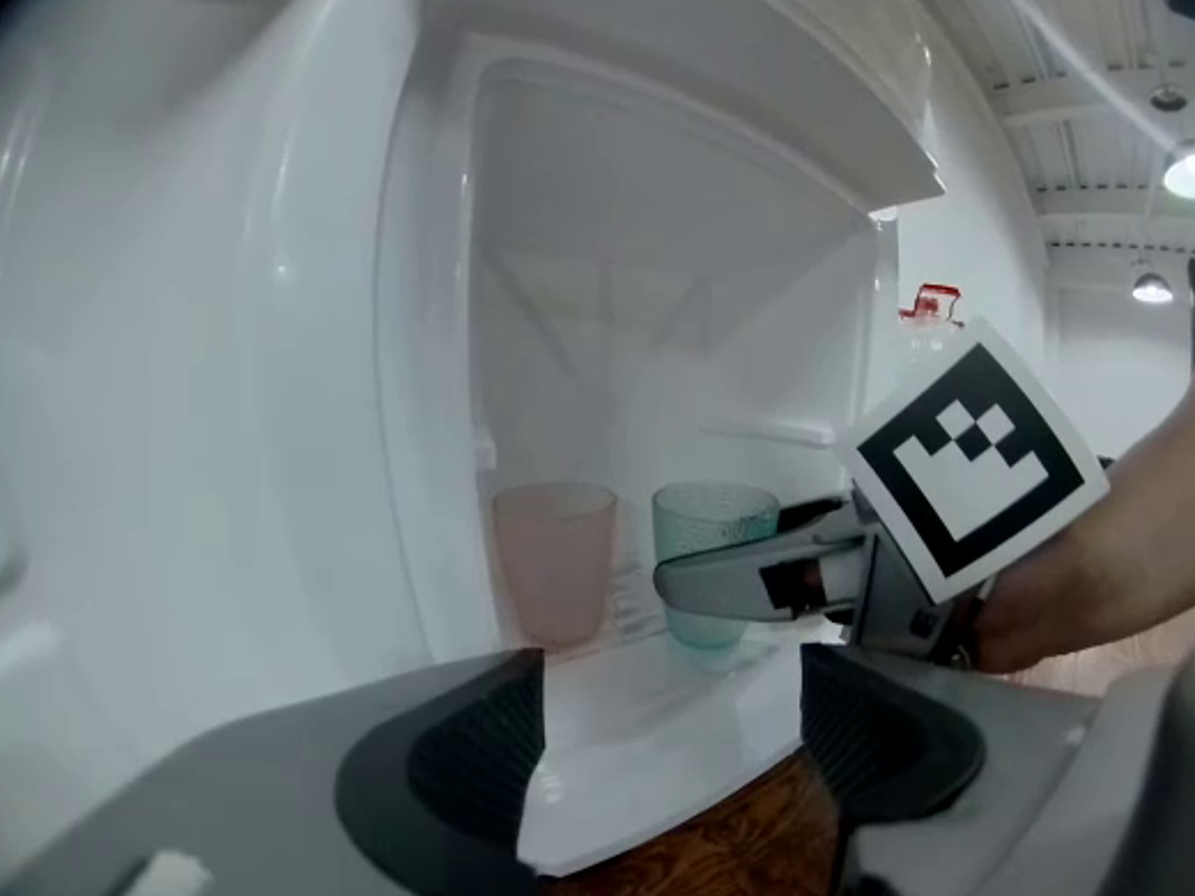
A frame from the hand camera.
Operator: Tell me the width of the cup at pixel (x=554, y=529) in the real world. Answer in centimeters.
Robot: 6.7 centimetres.
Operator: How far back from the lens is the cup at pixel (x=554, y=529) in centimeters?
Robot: 19.0 centimetres.
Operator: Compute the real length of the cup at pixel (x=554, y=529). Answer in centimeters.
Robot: 11.2 centimetres.
